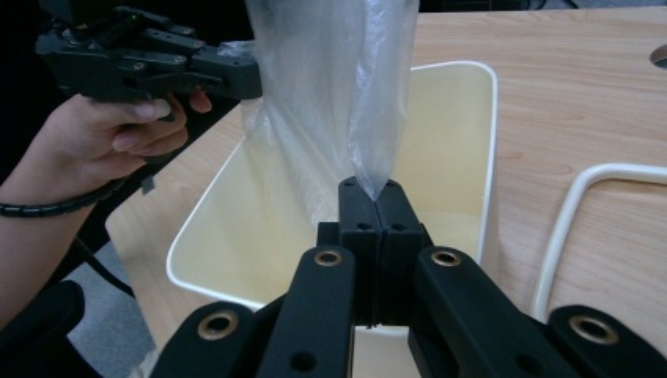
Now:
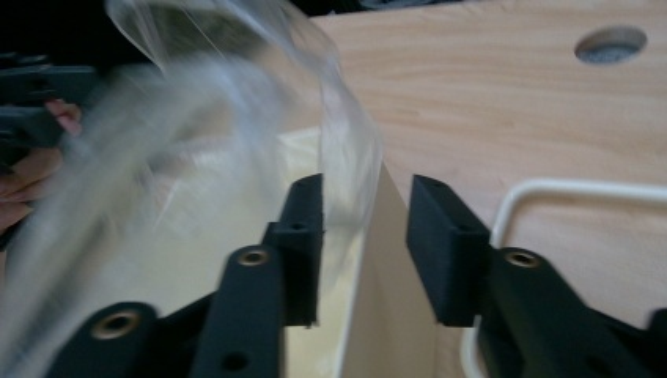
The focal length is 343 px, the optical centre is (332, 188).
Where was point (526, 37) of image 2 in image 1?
[596, 43]
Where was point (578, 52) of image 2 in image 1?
[653, 59]
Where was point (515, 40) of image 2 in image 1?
[584, 45]
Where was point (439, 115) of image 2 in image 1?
[503, 105]
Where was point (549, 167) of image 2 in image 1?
[622, 157]
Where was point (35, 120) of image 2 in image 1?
moved
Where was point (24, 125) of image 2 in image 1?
moved
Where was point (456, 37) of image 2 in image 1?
[522, 39]
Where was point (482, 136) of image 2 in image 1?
[548, 125]
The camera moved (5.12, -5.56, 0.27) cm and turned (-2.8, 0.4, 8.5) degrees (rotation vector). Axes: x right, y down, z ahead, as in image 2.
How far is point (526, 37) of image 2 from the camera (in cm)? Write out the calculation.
In image 1: (596, 43)
Lens distortion: small
Without the rotation = (596, 43) rotated by (2.8, -0.4, -8.5) degrees = (573, -15)
Disparity in y = -15 - 37 = -52 px
Pixels from centre = -15 - 188 = -203 px
Depth = (focal length · move down - pixels from centre · move ahead) / disparity = (343 · (-5.56) - (-203) · 0.27) / (-52) = (-1907.08 - (-54.81)) / (-52) = -1852.27 / (-52) = 35.6 cm
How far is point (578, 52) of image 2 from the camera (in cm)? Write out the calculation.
In image 1: (653, 59)
Lens distortion: small
Without the rotation = (653, 59) rotated by (2.8, -0.4, -8.5) degrees = (632, -7)
Disparity in y = -7 - 52 = -59 px
Pixels from centre = -7 - 188 = -195 px
Depth = (focal length · move down - pixels from centre · move ahead) / disparity = (343 · (-5.56) - (-195) · 0.27) / (-59) = (-1907.08 - (-52.65)) / (-59) = -1854.43 / (-59) = 31.4 cm
